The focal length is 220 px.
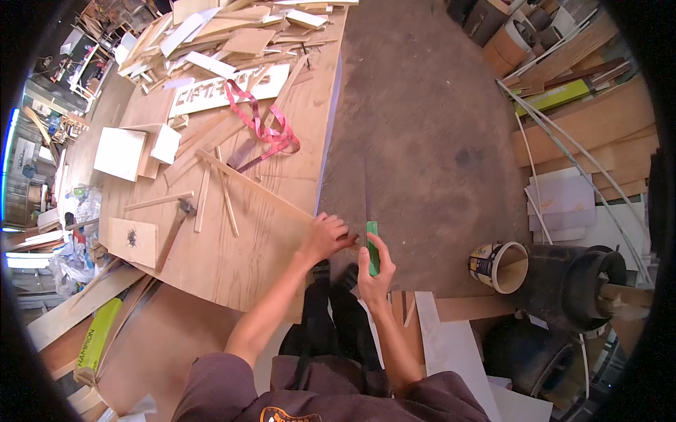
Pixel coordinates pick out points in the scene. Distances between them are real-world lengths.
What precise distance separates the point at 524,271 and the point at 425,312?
2.369ft

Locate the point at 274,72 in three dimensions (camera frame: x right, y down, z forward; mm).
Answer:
(-213, -456, 635)

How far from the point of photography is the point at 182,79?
65.9cm

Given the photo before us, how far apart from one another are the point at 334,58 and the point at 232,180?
21.77 inches

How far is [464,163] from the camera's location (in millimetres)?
1457

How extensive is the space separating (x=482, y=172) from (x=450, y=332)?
47.61 inches

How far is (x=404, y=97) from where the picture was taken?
57.30 inches

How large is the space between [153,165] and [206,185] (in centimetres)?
28.6

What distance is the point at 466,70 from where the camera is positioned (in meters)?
1.47

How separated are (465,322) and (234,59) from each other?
1879 millimetres

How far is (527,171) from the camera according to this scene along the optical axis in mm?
1311

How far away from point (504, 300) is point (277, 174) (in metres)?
1.61

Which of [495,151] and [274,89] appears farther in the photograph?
[495,151]

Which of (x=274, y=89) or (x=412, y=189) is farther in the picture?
(x=412, y=189)

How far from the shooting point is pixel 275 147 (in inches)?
24.62

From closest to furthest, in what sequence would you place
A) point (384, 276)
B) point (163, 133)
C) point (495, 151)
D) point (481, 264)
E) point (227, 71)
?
point (384, 276)
point (163, 133)
point (227, 71)
point (481, 264)
point (495, 151)

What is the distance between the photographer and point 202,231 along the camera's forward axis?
607 millimetres

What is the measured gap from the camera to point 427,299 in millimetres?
1192

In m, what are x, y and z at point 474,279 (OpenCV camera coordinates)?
(1.003, 0.556, 1.259)

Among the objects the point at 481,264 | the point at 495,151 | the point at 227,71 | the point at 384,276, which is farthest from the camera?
the point at 495,151

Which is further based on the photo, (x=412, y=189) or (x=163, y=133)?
(x=412, y=189)

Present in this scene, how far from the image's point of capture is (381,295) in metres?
0.39

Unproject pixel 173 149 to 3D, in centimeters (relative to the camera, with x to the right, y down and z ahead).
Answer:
(-59.9, -19.8, 61.7)
